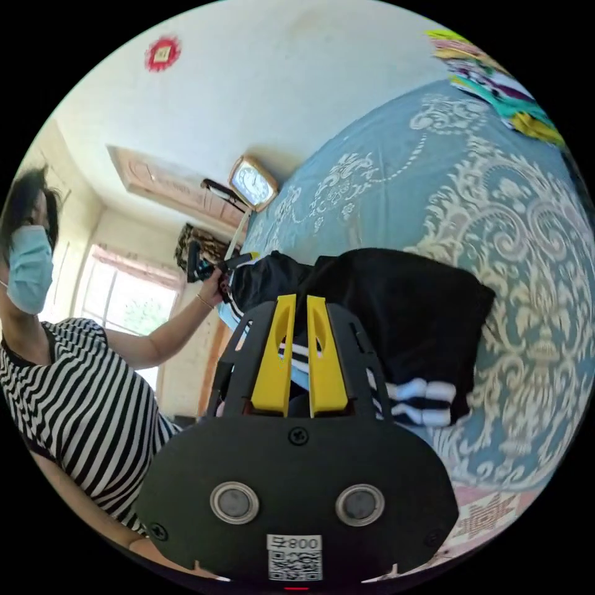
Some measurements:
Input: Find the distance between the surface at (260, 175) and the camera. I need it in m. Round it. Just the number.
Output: 1.03
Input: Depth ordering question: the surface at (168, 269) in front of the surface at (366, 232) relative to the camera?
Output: No
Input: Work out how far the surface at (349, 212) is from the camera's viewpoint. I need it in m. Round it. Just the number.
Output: 0.40
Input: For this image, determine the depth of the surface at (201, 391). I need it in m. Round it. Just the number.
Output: 3.23
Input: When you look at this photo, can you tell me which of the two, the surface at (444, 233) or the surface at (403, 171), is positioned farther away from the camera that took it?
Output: surface at (403, 171)
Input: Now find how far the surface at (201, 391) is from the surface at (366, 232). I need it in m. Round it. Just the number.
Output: 4.24
